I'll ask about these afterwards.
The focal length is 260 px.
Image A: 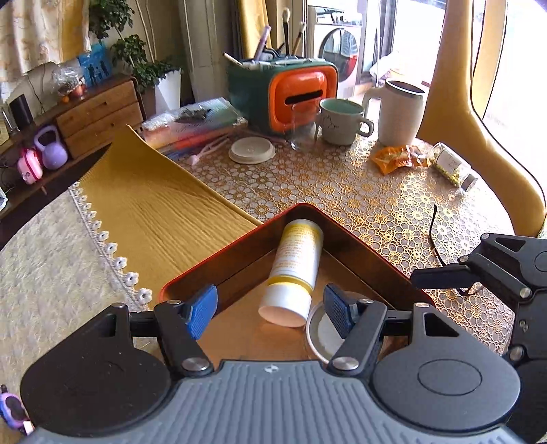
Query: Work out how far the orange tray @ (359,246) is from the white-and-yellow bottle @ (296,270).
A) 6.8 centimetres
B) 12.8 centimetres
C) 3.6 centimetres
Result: A) 6.8 centimetres
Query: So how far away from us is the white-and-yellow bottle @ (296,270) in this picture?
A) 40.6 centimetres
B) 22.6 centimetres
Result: B) 22.6 centimetres
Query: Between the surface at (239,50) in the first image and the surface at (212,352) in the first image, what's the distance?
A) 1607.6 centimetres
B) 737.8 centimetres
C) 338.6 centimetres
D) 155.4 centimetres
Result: D) 155.4 centimetres
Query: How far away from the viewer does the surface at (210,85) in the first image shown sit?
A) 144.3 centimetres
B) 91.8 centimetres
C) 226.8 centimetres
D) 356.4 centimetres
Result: A) 144.3 centimetres
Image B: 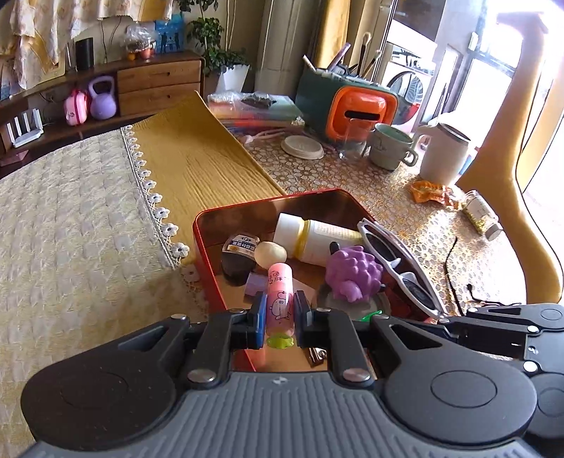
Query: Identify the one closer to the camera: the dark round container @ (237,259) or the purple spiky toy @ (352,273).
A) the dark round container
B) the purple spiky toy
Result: B) the purple spiky toy
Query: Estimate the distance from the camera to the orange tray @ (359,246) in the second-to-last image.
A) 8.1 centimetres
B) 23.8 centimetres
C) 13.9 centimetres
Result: B) 23.8 centimetres
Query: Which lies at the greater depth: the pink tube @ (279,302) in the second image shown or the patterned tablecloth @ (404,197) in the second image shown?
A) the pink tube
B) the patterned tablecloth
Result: B) the patterned tablecloth
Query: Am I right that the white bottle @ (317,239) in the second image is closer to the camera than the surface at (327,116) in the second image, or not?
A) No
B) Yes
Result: B) Yes
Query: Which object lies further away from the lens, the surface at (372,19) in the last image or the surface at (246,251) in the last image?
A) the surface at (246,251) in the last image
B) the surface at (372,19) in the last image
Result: B) the surface at (372,19) in the last image
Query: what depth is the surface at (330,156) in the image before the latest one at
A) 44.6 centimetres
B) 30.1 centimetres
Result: A) 44.6 centimetres
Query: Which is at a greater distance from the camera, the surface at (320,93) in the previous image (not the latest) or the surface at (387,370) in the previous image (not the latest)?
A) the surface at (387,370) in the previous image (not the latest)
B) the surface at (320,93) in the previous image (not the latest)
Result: B) the surface at (320,93) in the previous image (not the latest)
